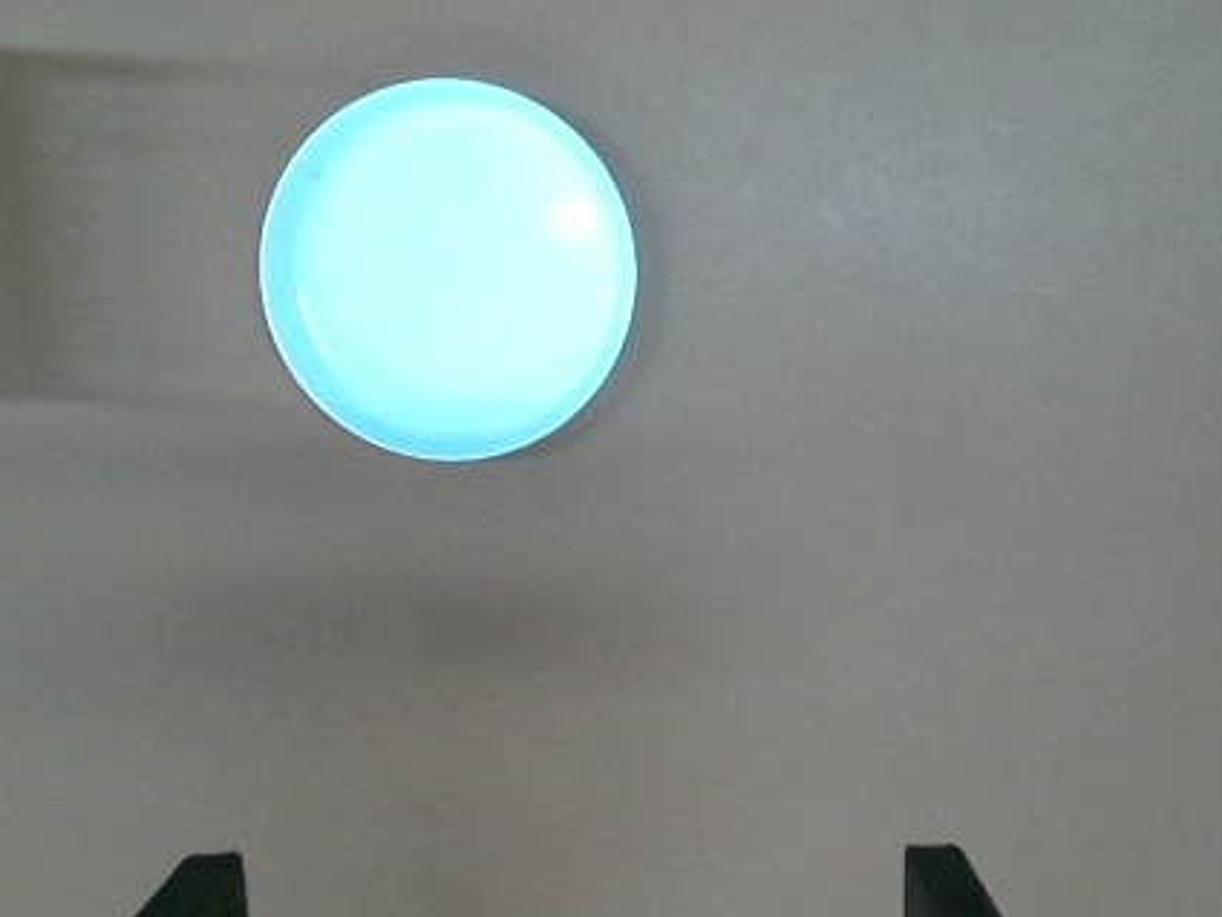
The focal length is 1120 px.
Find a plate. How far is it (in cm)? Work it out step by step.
Location: (448, 249)
Edge pixels: (448, 79), (448, 459)
Apparent span = 459 - 79 = 380 px
Physical span ≈ 18.7 cm
Depth = focal length · physical span / apparent span = 1120 · 18.7 / 380 = 55.1 cm
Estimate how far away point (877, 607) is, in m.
0.586
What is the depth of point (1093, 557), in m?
0.580
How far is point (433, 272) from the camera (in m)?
0.563
